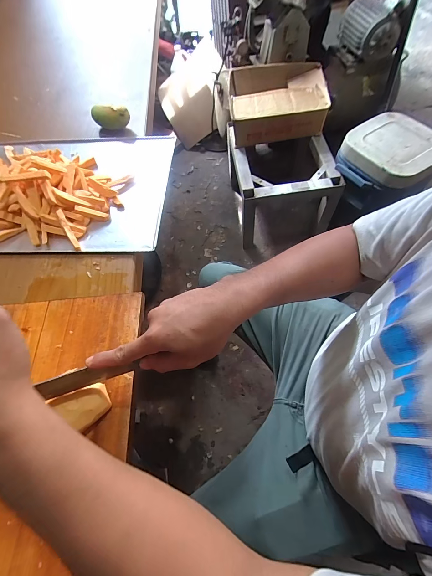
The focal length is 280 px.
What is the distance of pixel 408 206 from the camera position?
0.333m

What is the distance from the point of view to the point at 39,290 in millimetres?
485

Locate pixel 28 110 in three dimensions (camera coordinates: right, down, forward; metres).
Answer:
(-0.540, -0.514, 0.813)

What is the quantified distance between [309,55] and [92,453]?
197.9 centimetres

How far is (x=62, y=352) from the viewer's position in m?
0.402

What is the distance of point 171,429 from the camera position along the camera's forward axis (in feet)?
3.515

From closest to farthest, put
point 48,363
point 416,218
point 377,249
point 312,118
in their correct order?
point 416,218, point 377,249, point 48,363, point 312,118

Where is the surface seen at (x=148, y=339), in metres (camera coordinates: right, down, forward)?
(-0.070, 0.053, 0.292)

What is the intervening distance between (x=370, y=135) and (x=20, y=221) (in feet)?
4.130

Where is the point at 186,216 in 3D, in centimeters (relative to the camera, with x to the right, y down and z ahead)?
(-16.5, -40.4, 158.3)

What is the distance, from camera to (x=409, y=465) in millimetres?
233

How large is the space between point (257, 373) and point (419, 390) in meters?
0.939

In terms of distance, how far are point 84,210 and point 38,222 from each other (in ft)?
0.287

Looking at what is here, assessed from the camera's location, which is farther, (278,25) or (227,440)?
(278,25)

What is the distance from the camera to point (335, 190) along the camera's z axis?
116.2 centimetres

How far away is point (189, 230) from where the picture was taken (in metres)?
1.539

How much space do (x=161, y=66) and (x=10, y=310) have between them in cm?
251.4

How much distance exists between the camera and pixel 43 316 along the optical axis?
1.423 ft

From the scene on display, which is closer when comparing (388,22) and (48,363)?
(48,363)

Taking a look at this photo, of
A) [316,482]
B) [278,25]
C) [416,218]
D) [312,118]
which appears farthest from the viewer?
[278,25]

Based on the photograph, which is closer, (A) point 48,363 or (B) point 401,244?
(B) point 401,244

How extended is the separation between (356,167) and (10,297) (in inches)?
46.83

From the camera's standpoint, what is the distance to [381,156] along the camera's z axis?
106.5cm
